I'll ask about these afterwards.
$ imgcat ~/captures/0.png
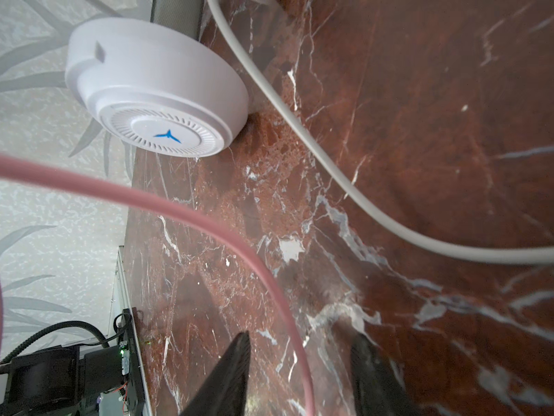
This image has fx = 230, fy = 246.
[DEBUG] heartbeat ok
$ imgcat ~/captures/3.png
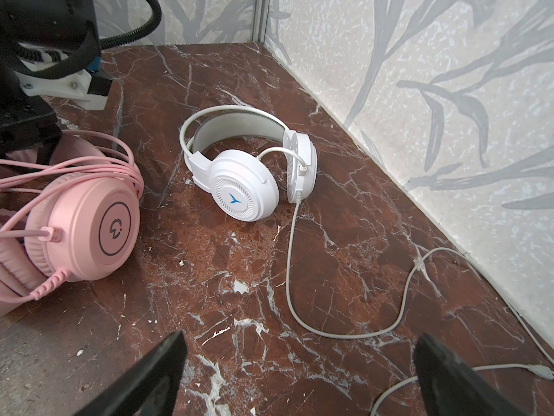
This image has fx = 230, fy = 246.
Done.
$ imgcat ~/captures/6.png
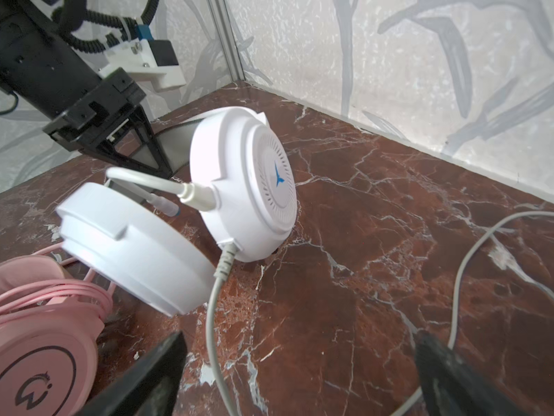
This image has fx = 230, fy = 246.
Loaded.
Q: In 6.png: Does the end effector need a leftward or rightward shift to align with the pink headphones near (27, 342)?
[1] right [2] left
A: 2
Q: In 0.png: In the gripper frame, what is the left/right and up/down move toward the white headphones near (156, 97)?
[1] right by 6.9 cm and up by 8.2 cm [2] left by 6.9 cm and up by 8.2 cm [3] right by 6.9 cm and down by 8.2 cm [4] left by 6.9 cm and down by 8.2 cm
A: 2
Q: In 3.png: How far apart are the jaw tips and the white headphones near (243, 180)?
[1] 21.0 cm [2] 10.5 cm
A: 1
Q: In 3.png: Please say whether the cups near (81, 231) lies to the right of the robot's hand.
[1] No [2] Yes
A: 1
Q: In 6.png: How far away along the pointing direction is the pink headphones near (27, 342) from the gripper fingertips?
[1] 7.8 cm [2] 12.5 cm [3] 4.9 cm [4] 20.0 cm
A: 3
